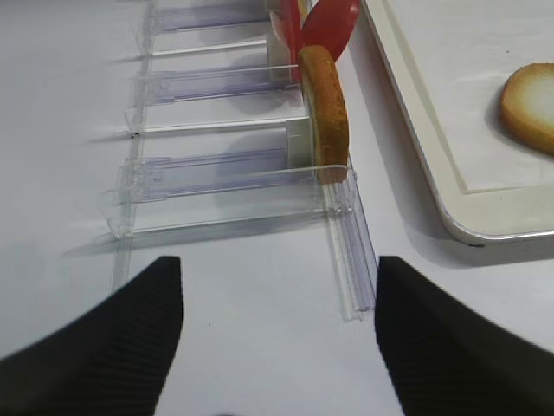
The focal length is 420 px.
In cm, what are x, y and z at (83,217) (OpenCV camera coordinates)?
(-14.9, 2.2, 32.8)

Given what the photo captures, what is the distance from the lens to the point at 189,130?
1.218ft

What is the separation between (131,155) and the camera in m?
0.359

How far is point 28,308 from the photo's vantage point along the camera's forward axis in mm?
288

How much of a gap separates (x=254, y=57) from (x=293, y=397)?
1.009 ft

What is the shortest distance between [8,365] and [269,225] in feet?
0.823

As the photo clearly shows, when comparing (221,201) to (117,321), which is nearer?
(117,321)

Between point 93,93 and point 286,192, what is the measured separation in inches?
8.53

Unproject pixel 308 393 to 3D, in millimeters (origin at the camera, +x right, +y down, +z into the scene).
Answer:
(18, 118, 246)

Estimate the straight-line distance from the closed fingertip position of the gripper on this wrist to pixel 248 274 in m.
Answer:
0.175

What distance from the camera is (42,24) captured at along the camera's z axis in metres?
0.464

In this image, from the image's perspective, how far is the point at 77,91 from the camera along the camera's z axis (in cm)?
40.6

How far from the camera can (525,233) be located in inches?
11.16

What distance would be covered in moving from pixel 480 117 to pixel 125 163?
0.980 feet

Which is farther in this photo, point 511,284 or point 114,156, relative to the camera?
point 114,156

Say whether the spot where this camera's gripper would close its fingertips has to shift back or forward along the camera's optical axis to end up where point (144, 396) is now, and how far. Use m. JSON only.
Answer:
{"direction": "back", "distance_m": 0.031}

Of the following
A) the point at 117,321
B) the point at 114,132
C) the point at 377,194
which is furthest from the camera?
the point at 114,132

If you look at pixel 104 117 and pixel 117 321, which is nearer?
pixel 117 321

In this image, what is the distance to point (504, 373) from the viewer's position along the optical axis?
6.3 cm

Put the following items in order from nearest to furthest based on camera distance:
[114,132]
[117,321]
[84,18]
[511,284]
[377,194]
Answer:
[117,321] → [511,284] → [377,194] → [114,132] → [84,18]

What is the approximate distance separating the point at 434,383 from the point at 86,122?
374mm

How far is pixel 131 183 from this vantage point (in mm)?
342

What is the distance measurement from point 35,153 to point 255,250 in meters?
0.216

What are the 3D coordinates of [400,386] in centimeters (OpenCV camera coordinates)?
(2.9, 4.8, 10.2)

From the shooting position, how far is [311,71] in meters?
0.262

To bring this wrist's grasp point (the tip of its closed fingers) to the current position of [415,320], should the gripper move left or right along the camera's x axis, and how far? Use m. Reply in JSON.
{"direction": "right", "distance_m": 0.029}

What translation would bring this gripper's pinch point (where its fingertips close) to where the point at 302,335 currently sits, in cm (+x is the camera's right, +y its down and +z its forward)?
(1.4, 6.4, 14.5)
